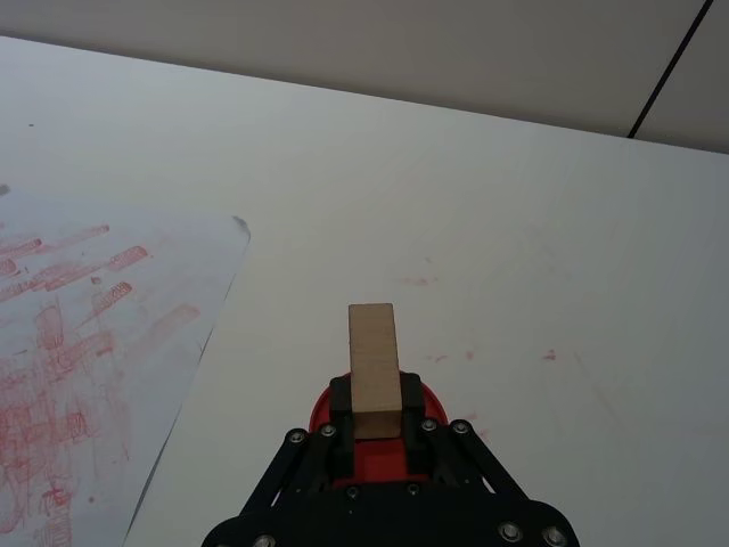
**Question:** Figure out the length of the stamp. Measure in centimetres. Answer in JSON.
**Answer:** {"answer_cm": 5}

**Question:** Is the stamp's width bigger than 2.8 centimeters? Answer in JSON.
**Answer:** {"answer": false}

